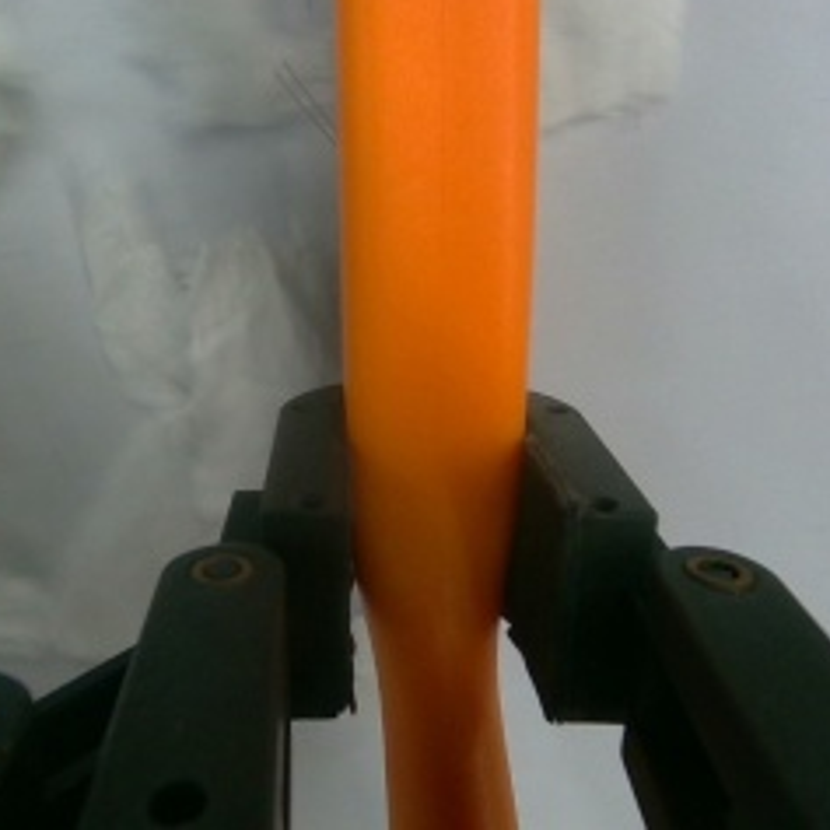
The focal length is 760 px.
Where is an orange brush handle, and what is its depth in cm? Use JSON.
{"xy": [436, 50], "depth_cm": 7.7}
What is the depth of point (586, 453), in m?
0.088
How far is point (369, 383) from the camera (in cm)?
8.7
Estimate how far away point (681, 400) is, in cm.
16.9
